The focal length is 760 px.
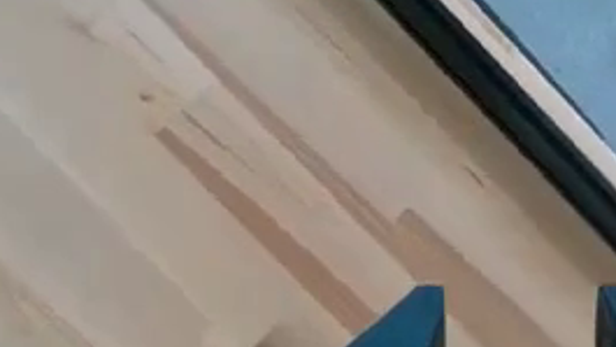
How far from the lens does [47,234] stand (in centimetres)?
39.4

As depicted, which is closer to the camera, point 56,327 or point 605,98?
point 56,327

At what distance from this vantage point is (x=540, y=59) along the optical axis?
54.16 inches

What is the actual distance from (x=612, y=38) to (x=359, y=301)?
119.4cm

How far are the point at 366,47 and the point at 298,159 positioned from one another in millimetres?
74

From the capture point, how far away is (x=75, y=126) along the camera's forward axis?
1.325 feet

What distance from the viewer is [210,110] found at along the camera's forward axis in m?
0.41

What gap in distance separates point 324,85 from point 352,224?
7.8 cm

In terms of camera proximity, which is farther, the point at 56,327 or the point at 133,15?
the point at 133,15

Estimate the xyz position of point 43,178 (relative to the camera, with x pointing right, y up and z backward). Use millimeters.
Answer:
(-125, -2, -398)

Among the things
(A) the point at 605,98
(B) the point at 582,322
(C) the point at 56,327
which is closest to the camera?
(C) the point at 56,327

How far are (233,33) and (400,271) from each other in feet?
0.51

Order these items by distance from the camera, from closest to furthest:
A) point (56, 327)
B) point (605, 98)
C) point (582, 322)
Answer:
1. point (56, 327)
2. point (582, 322)
3. point (605, 98)

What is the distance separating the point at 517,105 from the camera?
1.376 feet

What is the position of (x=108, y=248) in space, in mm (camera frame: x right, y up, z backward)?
(-95, -37, -395)

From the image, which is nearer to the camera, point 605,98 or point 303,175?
point 303,175

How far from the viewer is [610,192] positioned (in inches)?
16.24

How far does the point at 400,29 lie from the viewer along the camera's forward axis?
0.43 m

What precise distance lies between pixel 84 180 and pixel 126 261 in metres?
0.04

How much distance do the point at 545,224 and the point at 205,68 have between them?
0.21m

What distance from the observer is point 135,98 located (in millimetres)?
410

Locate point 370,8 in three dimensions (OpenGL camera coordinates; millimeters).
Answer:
(37, 94, -431)

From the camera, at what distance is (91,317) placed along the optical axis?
38.9 cm
